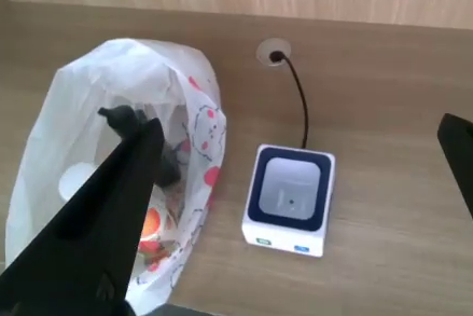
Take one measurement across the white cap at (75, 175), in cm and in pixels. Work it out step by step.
Real size ≈ 3.4 cm
Edge pixels: (60, 193), (87, 163)
Size in the image = √((87 - 60)² + (193 - 163)²) = 40 px
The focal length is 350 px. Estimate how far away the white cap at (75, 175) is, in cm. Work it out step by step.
Depth = focal length · real size / size in the image = 350 · 3.4 / 40 = 29.8 cm
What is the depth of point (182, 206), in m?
0.457
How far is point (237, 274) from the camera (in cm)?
42.4
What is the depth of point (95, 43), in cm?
64.7
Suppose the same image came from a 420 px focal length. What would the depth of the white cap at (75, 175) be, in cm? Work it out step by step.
Depth = focal length · real size / size in the image = 420 · 3.4 / 40 = 35.7 cm
